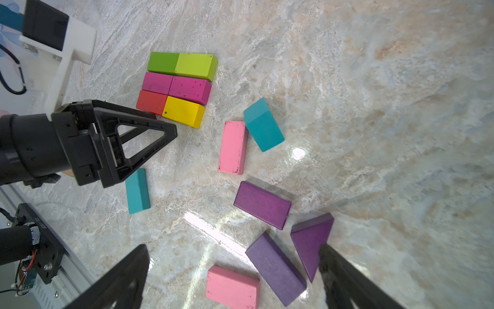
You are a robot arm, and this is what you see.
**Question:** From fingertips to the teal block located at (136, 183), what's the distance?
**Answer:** 8.9 in

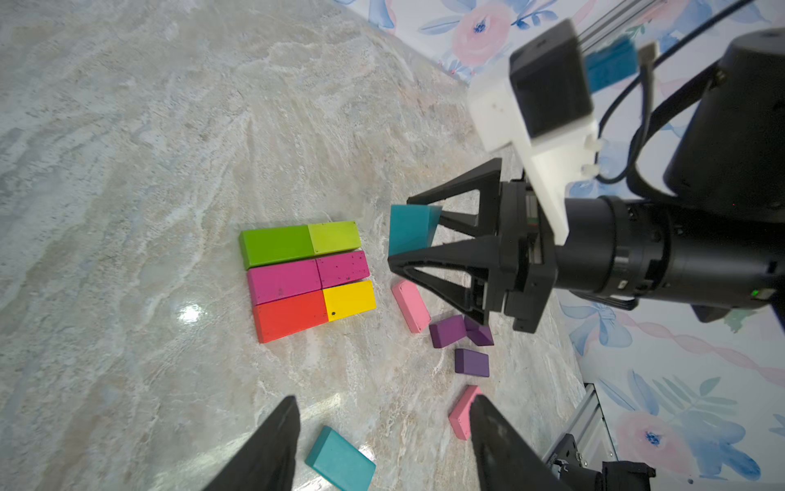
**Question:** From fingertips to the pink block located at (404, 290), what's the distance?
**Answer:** 9.4 in

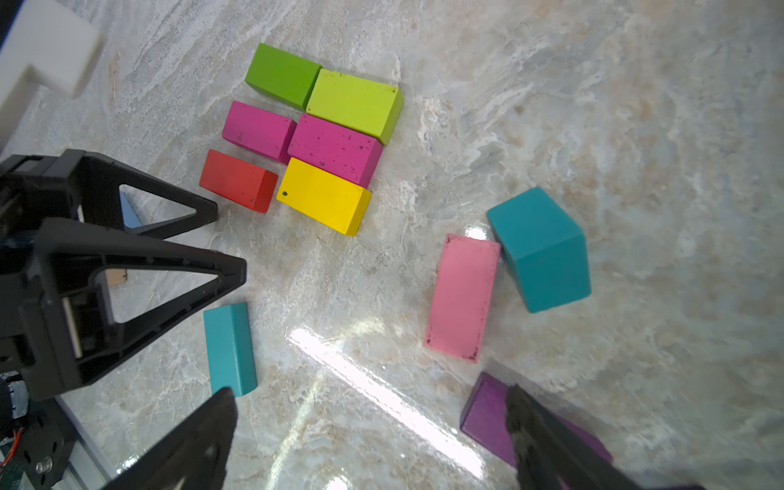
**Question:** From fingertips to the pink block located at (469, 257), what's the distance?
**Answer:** 3.3 in

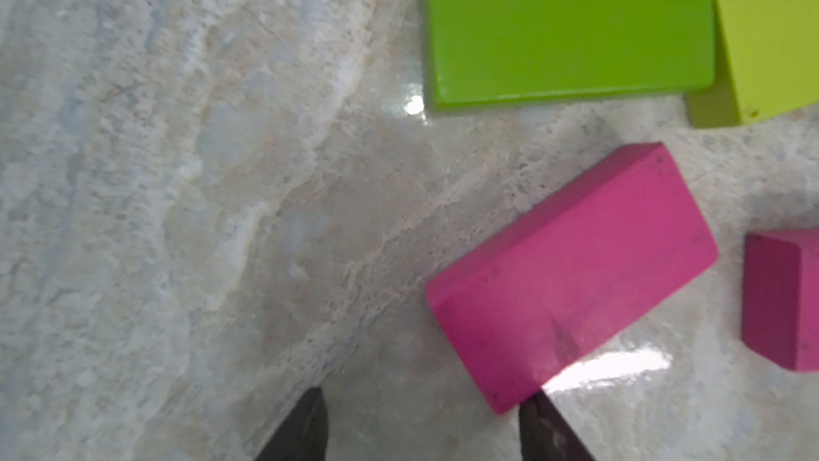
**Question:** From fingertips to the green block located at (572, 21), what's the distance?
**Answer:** 3.4 in

